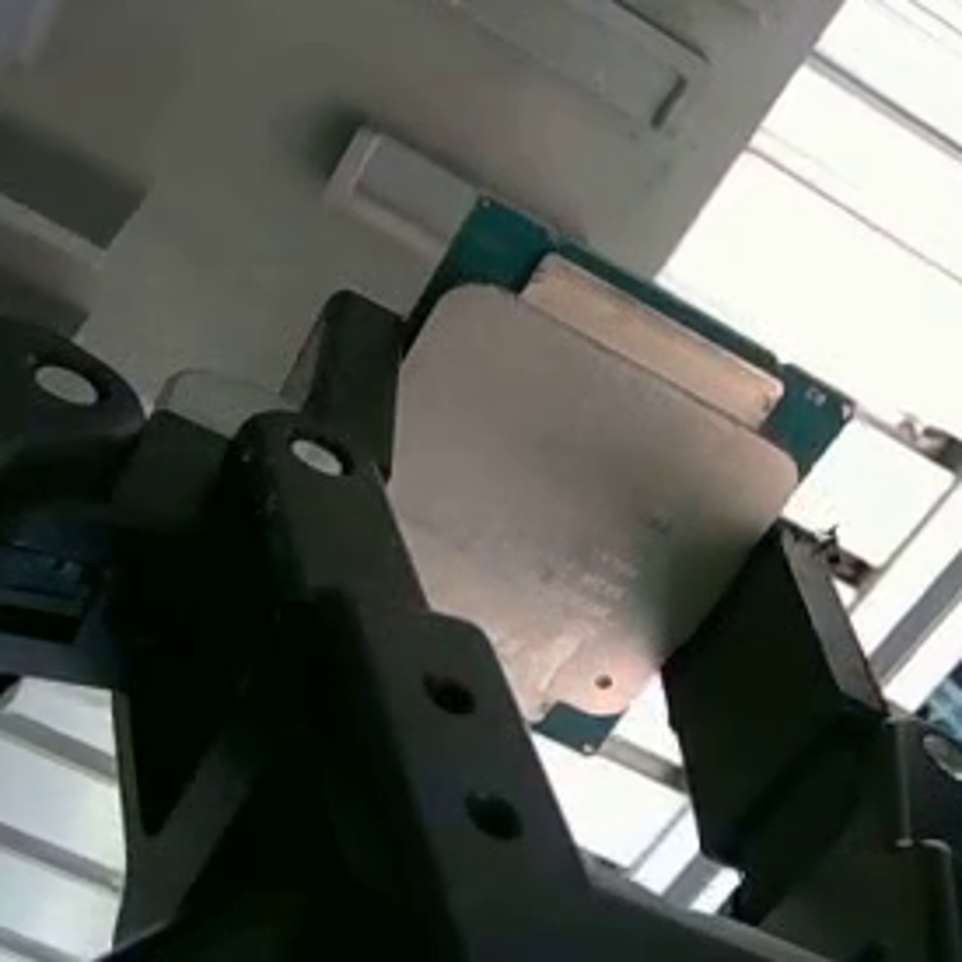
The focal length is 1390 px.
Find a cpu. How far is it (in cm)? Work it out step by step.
Pixel: (606, 474)
Endpoints: (404, 349), (723, 588)
Span in the image = √((723 − 404)² + (588 − 349)²) = 399 px
Actual span ≈ 4.3 cm
Distance = focal length × actual span / span in the image = 1390 × 4.3 / 399 = 15.0 cm
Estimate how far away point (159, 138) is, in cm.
30.1
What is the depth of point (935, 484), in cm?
34.8
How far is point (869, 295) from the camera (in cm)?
32.4
